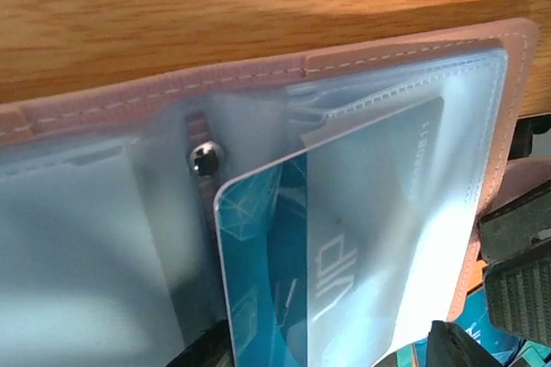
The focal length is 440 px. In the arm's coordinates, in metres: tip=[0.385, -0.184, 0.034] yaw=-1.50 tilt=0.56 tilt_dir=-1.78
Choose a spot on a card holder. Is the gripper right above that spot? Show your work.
Card holder: pixel (106, 273)
Going straight down, the gripper lands at: (318, 316)
Error right in the image ≈ -0.037 m
Error up in the image ≈ 0.027 m
Image right, in the arm's axes = (cos(yaw), sin(yaw)) = (cos(-1.50), sin(-1.50)) = (0.071, -0.997)
Image up, in the arm's axes = (-sin(yaw), cos(yaw)) = (0.997, 0.071)
Move = error right × image right + error up × image up = -0.037 × (0.071, -0.997) + 0.027 × (0.997, 0.071) = (0.024, 0.039) m
Target = tip + move = (0.385, -0.184) + (0.024, 0.039) = (0.409, -0.145) m
Length of the move = √(0.024² + 0.039²) = 0.046 m
Lined up (within 0.02 m)? 0.046 ≥ 0.02, so no
